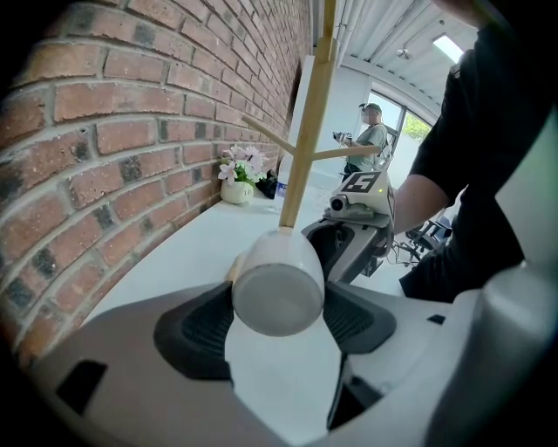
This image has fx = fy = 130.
white cup position in the image: column 280, row 293
the point at column 239, row 178 range from camera (metres): 0.400
the point at column 253, row 156 distance from viewpoint (metres): 0.396
